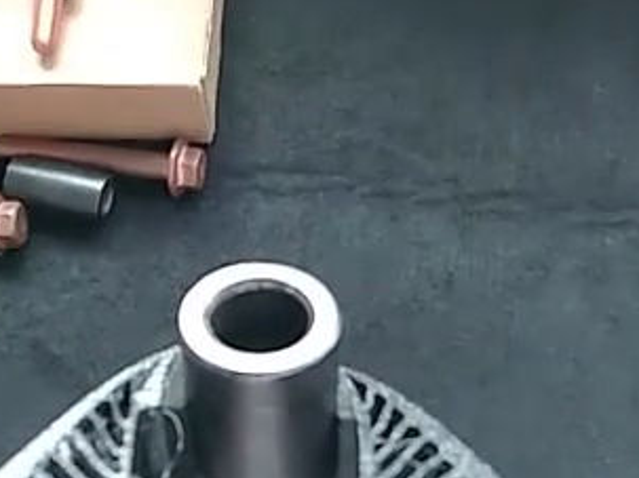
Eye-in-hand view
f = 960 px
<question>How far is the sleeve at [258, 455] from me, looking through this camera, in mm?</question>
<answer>Approximately 117 mm</answer>
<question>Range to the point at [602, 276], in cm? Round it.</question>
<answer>Approximately 34 cm</answer>
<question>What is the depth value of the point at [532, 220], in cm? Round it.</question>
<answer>Approximately 35 cm</answer>
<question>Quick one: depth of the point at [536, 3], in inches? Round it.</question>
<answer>Approximately 15 in</answer>
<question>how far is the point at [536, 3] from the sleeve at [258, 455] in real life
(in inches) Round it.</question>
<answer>Approximately 12 in</answer>
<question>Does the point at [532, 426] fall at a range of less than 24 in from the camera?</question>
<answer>Yes</answer>
